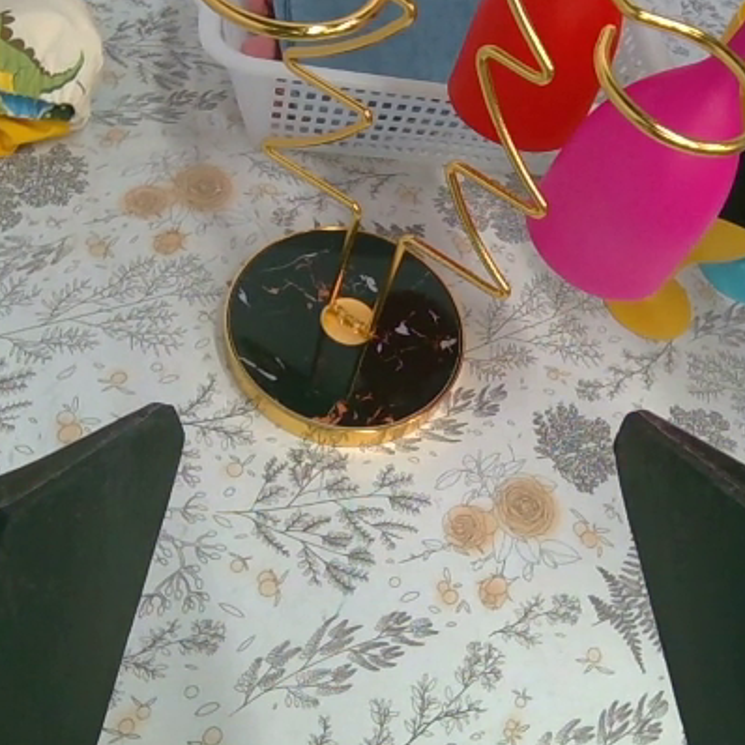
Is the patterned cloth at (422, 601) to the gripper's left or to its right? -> Easy: right.
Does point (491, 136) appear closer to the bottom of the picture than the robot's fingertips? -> No.
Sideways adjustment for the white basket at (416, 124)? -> It's 1.1cm to the right.
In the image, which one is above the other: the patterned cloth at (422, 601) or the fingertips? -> In the image, the fingertips are above the patterned cloth at (422, 601).
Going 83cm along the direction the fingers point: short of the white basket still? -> No
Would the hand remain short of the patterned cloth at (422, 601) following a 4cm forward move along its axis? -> Yes
